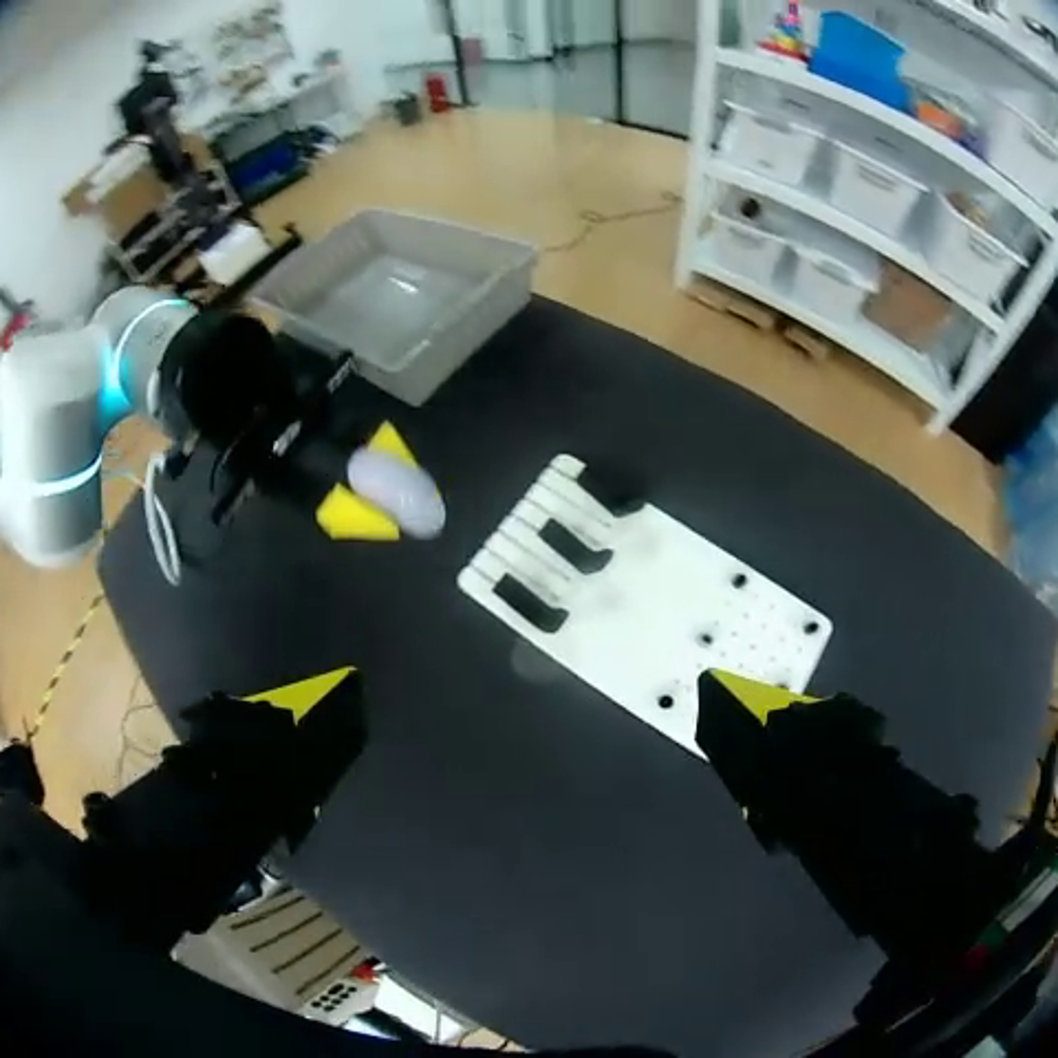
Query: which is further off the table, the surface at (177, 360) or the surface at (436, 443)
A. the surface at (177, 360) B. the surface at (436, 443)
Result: A.
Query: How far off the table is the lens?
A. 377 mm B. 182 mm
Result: A.
